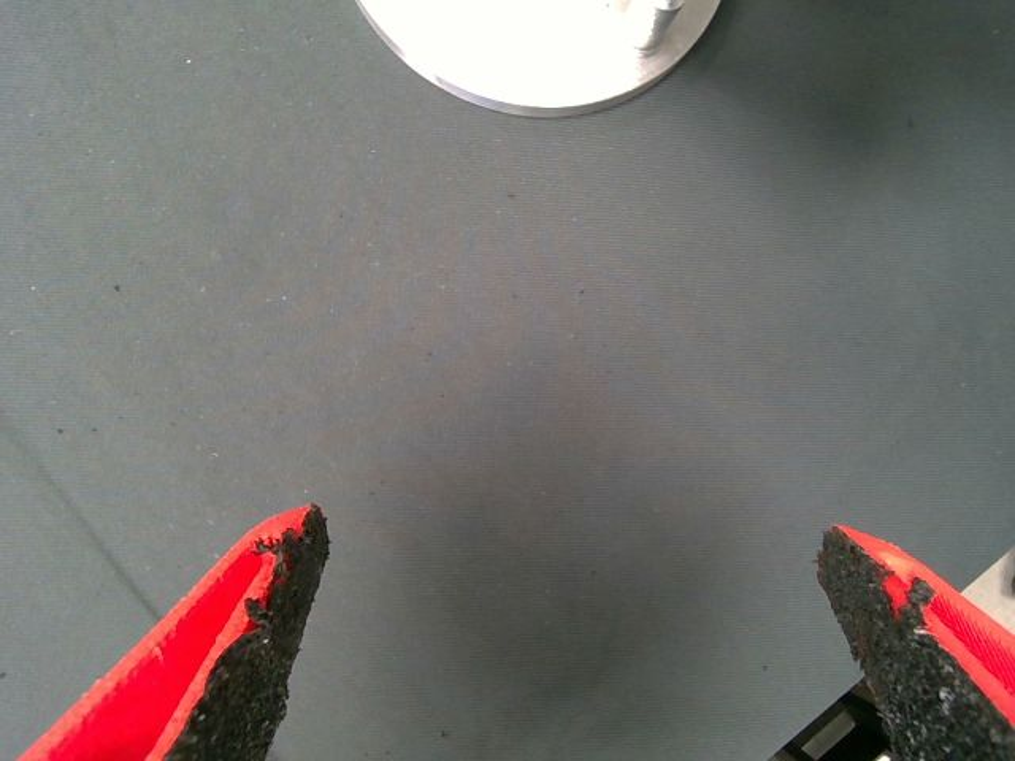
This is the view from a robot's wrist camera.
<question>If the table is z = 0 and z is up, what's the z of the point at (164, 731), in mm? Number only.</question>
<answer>131</answer>
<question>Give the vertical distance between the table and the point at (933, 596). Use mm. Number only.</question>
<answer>128</answer>
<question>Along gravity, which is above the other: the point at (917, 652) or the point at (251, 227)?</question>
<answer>point at (917, 652)</answer>
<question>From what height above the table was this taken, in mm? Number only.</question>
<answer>197</answer>
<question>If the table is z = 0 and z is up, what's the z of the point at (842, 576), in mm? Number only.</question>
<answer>113</answer>
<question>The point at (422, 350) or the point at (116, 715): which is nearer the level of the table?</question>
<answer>point at (422, 350)</answer>
